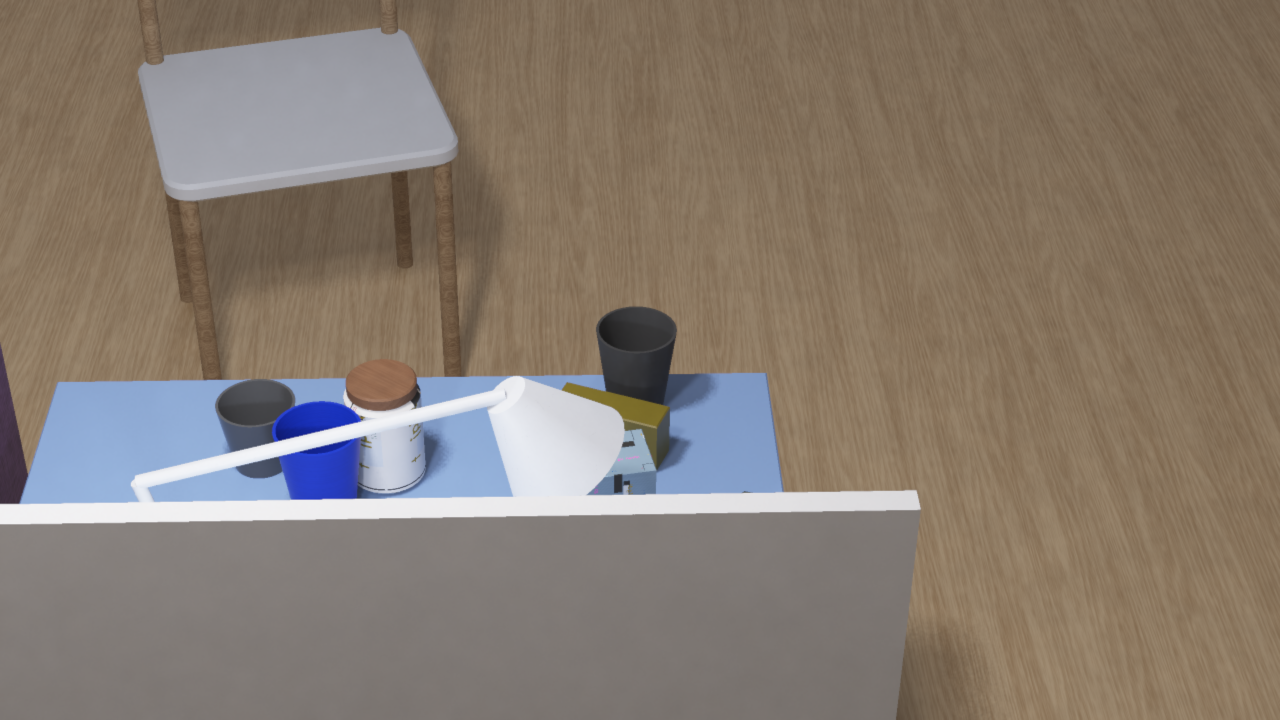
how far away is the surface at <742, 236> from the camera in this shot

3.8m

how far away is the jar at <392, 449> from the camera in this shot

2.1m

how far away is the cup at <253, 420> from the camera in this shot

2.2m

how far away is the surface at <613, 404> from the camera in this shot

2.2m

how far away is the surface at <354, 451> from the camera in this shot

2.1m

